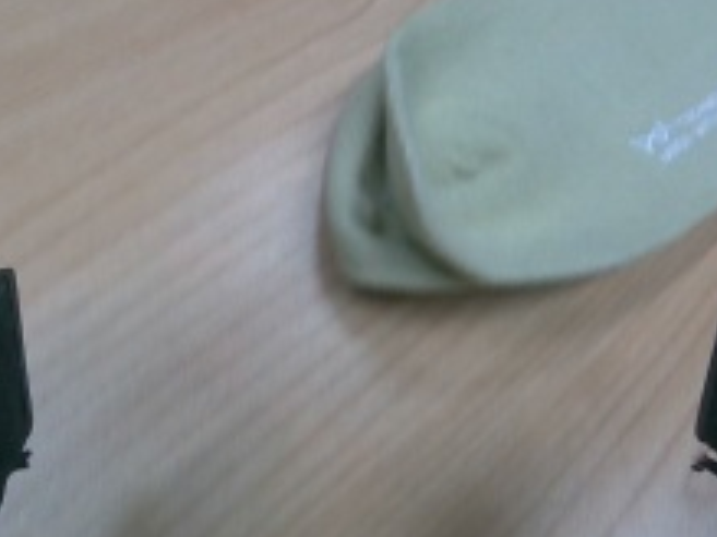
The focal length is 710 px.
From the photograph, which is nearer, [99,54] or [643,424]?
[643,424]

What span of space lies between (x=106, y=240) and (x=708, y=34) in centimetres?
16.0

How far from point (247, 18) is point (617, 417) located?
12.7 cm

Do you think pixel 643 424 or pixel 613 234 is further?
pixel 613 234

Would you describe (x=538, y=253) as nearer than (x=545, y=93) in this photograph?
Yes

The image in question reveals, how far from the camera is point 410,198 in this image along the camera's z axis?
0.14 metres

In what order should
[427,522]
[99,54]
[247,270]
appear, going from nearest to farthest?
[427,522]
[247,270]
[99,54]

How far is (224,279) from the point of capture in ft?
0.46

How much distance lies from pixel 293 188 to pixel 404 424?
2.22 inches

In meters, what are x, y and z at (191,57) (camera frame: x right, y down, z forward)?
(-0.041, -0.051, 0.171)

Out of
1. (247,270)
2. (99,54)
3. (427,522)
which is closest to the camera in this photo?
(427,522)

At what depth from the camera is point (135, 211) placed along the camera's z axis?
0.479 feet

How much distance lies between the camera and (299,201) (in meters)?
0.15

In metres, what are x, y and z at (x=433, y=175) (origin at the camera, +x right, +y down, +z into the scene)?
(0.016, -0.020, 0.157)

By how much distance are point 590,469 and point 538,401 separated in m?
0.01

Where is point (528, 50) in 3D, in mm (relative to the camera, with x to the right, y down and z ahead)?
(41, -53, 178)

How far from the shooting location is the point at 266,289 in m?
0.14

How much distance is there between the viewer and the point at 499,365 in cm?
13.9

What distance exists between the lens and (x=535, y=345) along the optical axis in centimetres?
14.2

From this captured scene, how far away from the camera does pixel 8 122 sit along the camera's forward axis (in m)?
0.15

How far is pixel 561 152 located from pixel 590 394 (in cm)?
5.8

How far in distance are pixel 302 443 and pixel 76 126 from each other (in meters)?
0.09

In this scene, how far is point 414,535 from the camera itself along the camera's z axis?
12.0 cm
